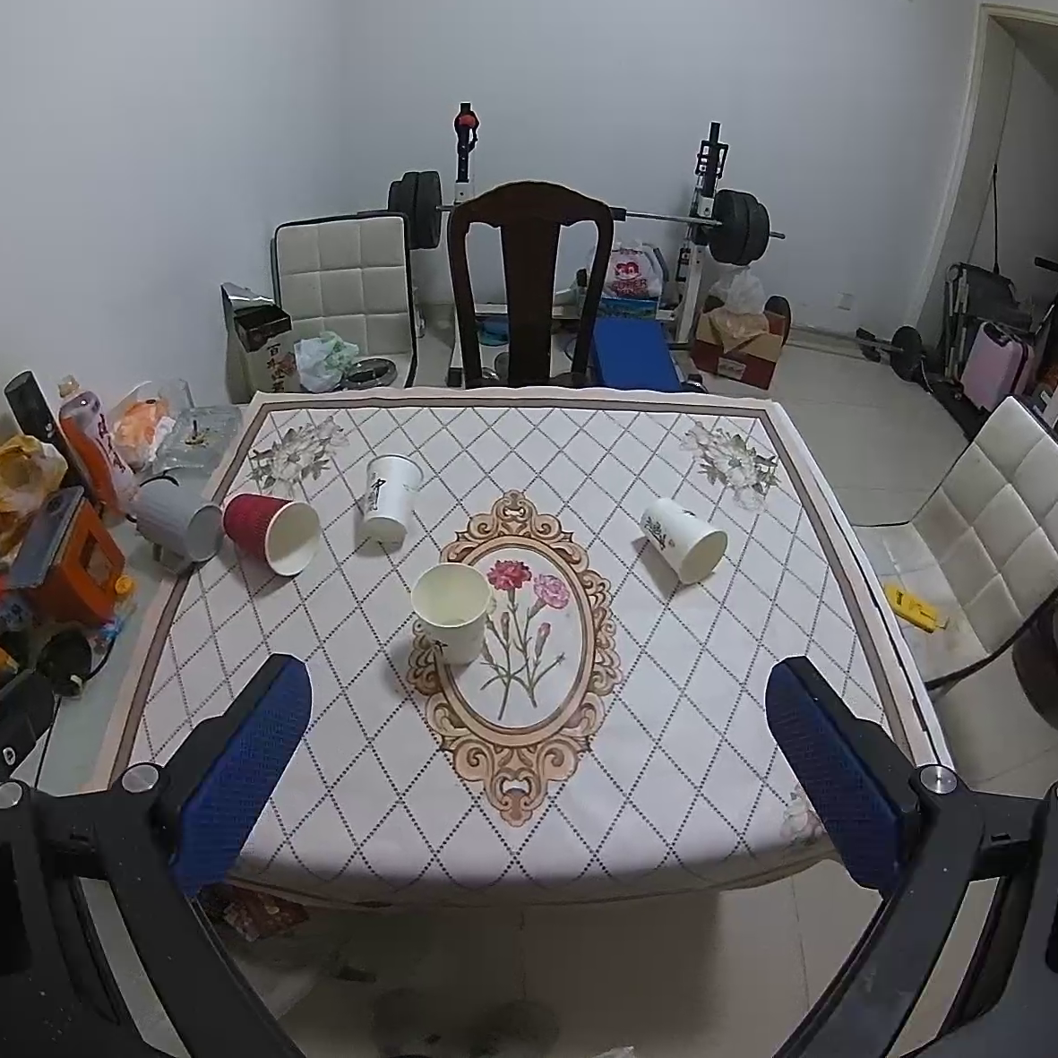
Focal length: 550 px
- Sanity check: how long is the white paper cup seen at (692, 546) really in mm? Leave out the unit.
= 102
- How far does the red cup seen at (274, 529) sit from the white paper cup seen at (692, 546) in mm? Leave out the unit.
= 453
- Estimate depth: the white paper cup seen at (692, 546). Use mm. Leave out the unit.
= 572
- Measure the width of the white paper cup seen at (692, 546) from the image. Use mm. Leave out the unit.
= 59
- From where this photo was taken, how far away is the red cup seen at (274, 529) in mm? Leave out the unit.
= 554
